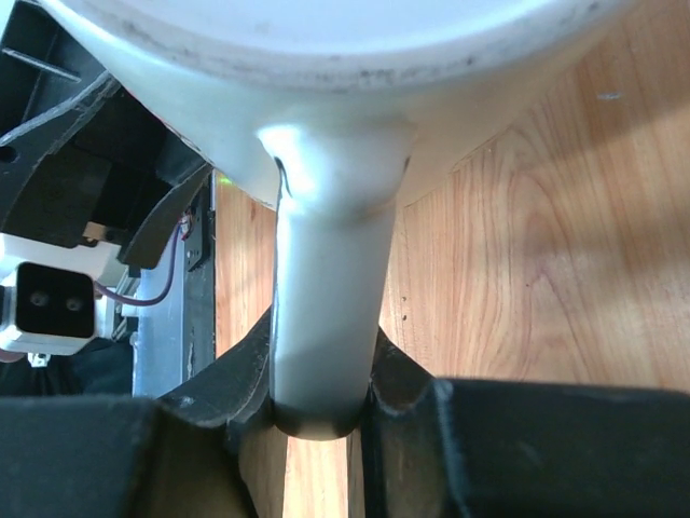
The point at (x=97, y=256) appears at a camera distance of 24.8 cm.
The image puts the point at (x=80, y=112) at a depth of 16.6 cm.
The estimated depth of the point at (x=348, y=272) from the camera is 6.3 cm.
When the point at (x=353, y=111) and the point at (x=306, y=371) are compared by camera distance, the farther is the point at (x=306, y=371).
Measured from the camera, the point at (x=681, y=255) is 12.2 cm away.
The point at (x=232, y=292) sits 42.9 cm from the camera.
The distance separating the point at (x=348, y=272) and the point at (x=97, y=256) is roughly 23.1 cm.
